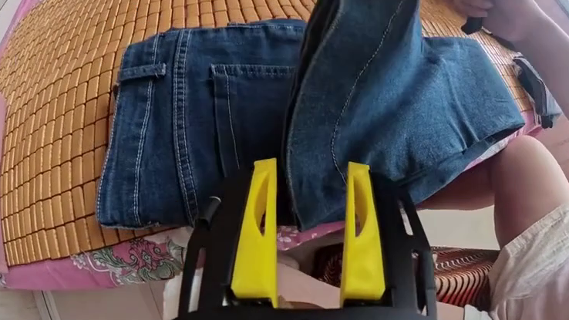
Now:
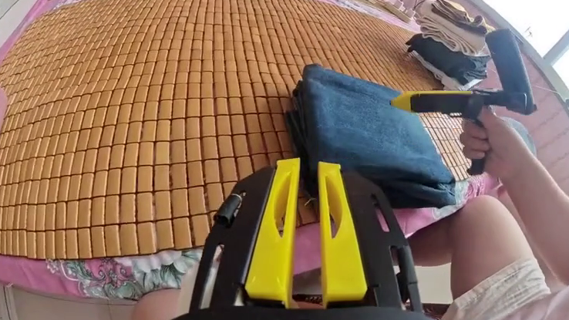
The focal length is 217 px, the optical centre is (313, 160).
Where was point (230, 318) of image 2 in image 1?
on the gripper
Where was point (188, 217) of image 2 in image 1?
hidden
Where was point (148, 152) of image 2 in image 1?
hidden
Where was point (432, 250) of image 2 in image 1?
[474, 191]
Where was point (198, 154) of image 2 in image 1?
hidden
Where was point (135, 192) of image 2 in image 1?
hidden
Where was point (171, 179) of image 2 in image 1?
hidden
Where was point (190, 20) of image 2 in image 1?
out of view
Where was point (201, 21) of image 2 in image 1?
out of view
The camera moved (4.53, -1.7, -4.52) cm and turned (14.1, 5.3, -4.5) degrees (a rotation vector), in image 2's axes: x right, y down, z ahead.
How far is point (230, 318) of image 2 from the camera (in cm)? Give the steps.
Same point in image 1: it moves with the camera, so can't triangulate
Depth by eye ≈ 4.7 cm
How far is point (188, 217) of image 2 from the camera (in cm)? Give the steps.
Same point in image 1: hidden, so can't triangulate
Depth by eye ≈ 29.4 cm
